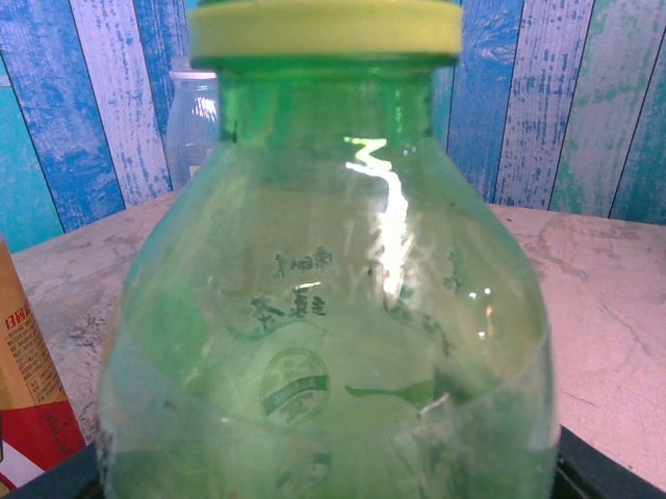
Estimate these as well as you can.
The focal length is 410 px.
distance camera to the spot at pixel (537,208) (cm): 63
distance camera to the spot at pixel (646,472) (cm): 21
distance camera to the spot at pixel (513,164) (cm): 62
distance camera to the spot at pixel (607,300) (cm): 36
